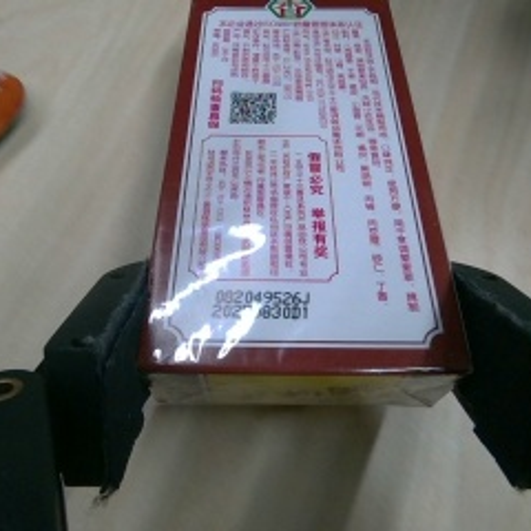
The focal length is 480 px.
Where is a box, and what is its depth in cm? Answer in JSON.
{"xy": [304, 315], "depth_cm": 7.8}
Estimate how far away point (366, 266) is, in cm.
8.2
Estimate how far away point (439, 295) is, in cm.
8.0
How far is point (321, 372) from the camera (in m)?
0.073
